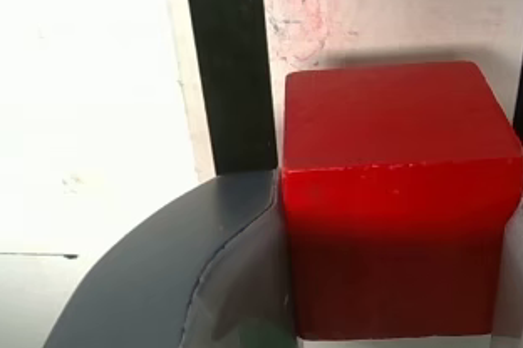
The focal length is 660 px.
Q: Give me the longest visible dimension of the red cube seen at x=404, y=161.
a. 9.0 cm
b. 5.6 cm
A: b.
